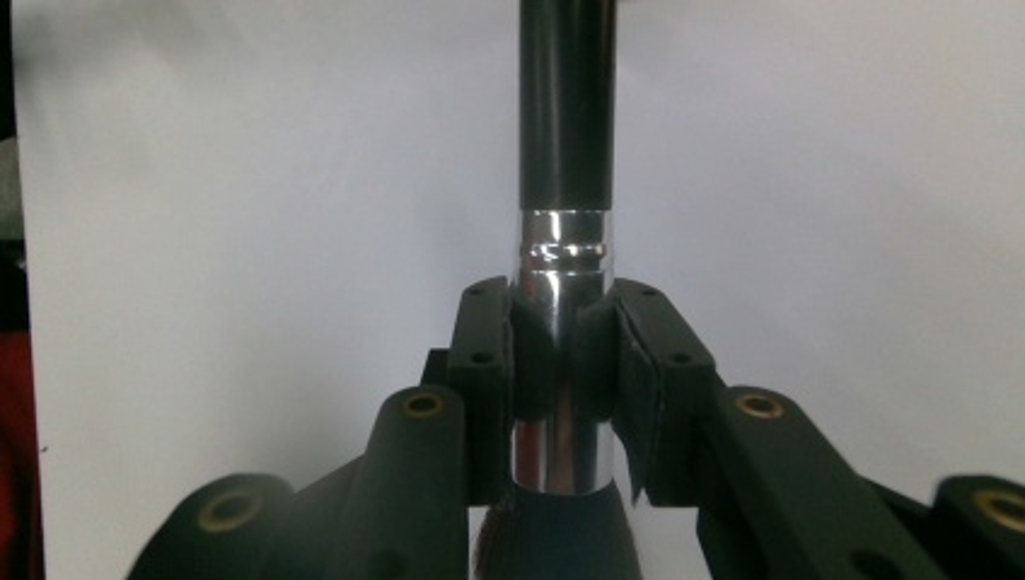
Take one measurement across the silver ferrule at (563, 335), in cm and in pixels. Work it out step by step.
Physical size ≈ 4.5 cm
Edge pixels: (563, 211), (563, 494)
Size in pixels = 494 − 211 = 283 px
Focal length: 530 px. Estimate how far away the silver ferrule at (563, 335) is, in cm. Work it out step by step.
Depth = focal length × physical size / size in pixels = 530 × 4.5 / 283 = 8.4 cm
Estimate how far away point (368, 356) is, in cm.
20.0
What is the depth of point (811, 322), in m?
0.180
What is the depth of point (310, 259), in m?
0.227
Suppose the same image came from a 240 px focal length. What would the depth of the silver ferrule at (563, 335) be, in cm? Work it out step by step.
Depth = focal length × physical size / size in pixels = 240 × 4.5 / 283 = 3.8 cm
